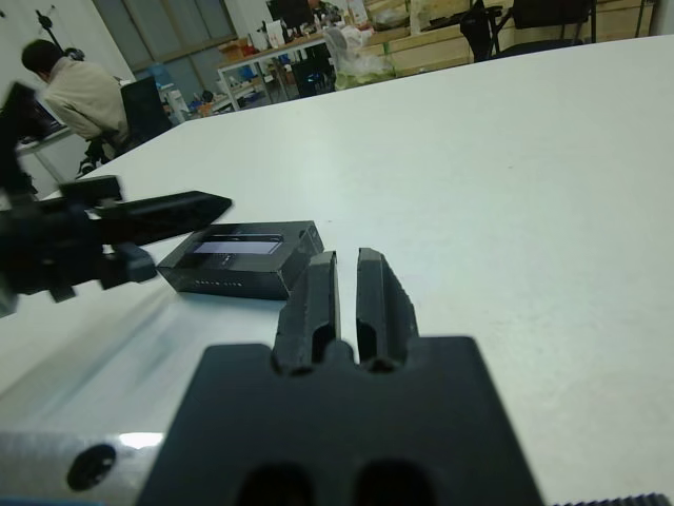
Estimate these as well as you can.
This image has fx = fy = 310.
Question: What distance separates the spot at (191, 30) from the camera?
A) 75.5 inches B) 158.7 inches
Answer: B

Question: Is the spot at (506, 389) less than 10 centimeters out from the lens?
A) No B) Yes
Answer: A

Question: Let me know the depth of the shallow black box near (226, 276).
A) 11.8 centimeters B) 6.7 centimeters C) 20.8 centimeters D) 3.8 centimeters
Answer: C

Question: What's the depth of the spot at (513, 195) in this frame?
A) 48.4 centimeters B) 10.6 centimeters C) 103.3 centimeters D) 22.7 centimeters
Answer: D

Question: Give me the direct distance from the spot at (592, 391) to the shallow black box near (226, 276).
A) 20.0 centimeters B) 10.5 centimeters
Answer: A

